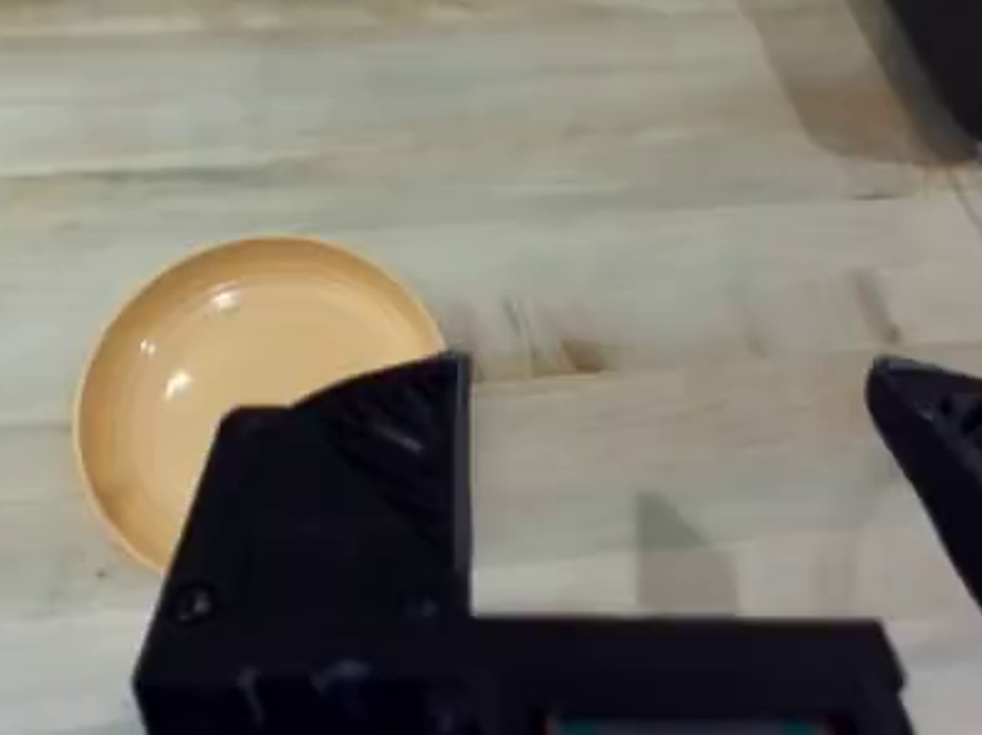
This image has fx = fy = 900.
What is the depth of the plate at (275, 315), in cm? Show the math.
Physical size ≈ 17.2 cm
Opposite edges: (85, 483), (364, 262)
Apparent size = √((364 − 85)² + (483 − 262)²) = 356 px
Distance = focal length × physical size / apparent size = 900 × 17.2 / 356 = 43.5 cm
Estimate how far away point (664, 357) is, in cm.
47.5
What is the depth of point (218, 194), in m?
0.492
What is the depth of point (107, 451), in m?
0.433
